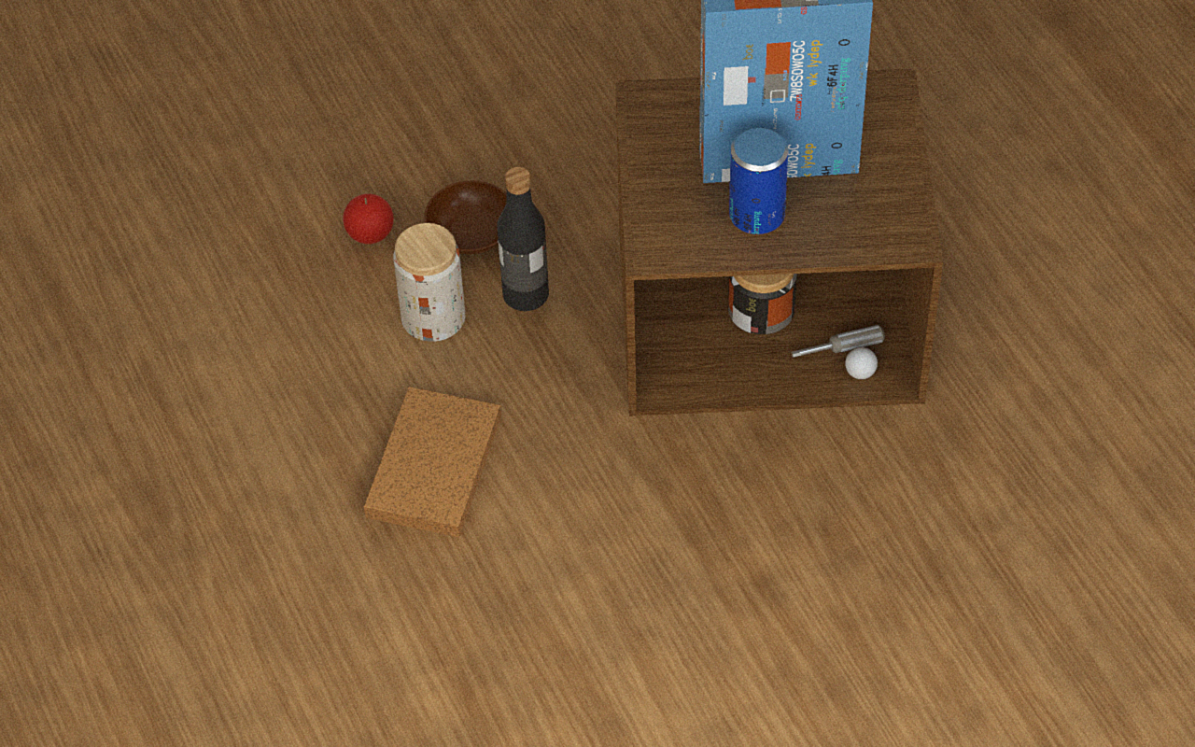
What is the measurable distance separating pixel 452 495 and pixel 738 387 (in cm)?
39.0

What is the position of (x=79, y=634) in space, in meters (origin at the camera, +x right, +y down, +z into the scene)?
(-0.613, 0.309, 3.230)

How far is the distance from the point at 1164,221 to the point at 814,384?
0.538m

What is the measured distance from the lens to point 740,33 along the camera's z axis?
120.10 inches

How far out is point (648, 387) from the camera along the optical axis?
341.4 cm

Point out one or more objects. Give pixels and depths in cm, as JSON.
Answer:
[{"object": "box", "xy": [433, 461], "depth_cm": 333.5}, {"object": "ball", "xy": [861, 363], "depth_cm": 338.5}]

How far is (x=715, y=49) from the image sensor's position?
10.072 feet

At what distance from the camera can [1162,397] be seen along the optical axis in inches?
133.83

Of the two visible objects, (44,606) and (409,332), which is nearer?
(44,606)

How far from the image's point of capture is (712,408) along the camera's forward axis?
11.135 ft

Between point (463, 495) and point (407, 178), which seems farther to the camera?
point (407, 178)

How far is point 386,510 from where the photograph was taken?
3.294 m

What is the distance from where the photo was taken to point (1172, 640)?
3.192 metres

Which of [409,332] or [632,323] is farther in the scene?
[409,332]

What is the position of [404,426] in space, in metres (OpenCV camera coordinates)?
(-0.238, 0.065, 3.367)

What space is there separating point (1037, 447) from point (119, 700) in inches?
45.32

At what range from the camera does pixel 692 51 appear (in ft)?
12.349

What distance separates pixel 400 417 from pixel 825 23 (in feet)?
2.445
